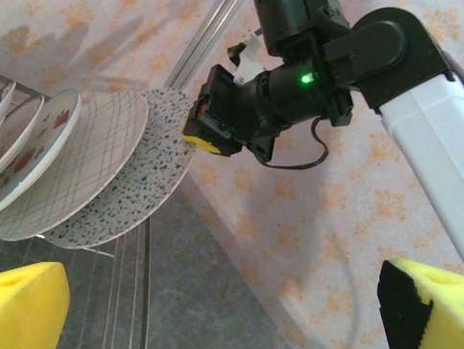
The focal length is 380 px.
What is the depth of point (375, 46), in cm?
26.3
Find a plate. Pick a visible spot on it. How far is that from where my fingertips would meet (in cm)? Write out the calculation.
Where the fingertips would meet: pixel (222, 279), depth ≈ 9.4 cm
Plate: pixel (158, 165), depth ≈ 43.8 cm
Forward = object depth - fingertip depth = 43.8 - 9.4 = 34.4 cm
Right of the fingertips ≈ -7.1 cm
Down from the fingertips ≈ -0.5 cm
Distance = √(forward² + right² + down²) = √(34.4² + (-7.1)² + (-0.5)²) = 35.1 cm
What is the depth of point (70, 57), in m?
0.65
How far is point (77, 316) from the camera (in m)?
0.48
